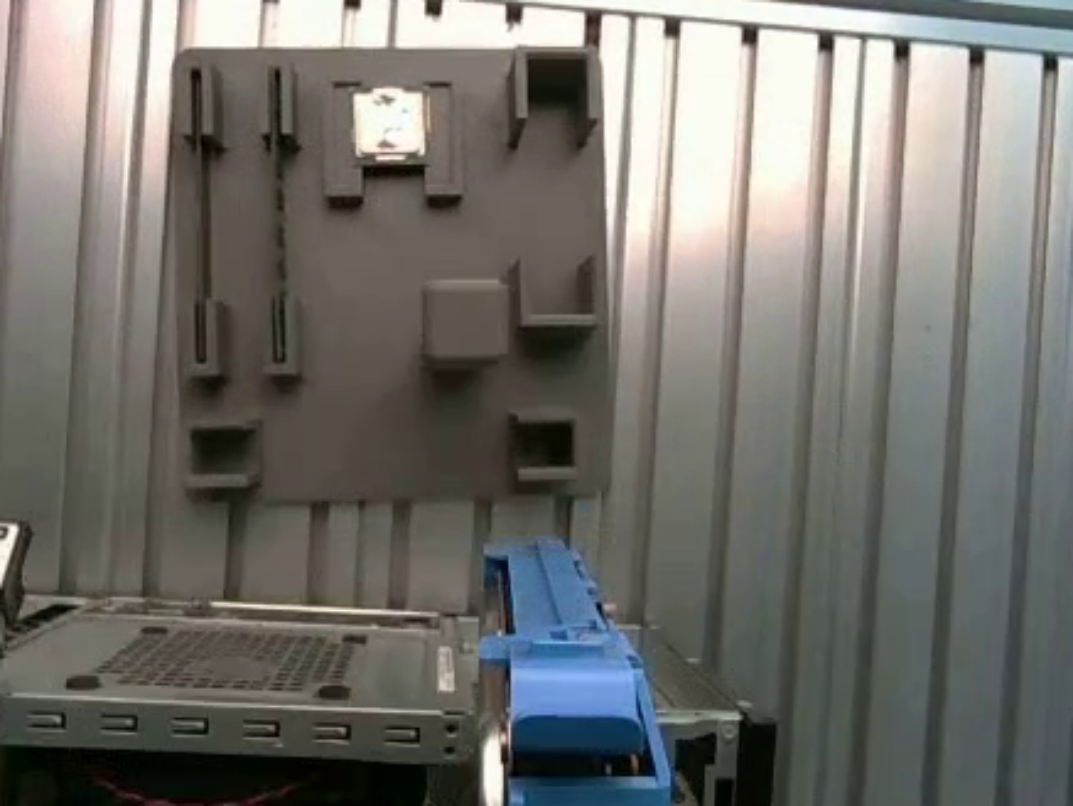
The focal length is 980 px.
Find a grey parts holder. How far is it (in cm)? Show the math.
Location: (391, 222)
Opposite edges: (391, 50), (391, 497)
Apparent span = 497 − 50 = 447 px
Physical span ≈ 21.7 cm
Distance = focal length × physical span ÷ apparent span = 980 × 21.7 ÷ 447 = 47.6 cm
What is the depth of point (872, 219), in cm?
49.1
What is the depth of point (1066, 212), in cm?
49.8
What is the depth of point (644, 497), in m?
0.49
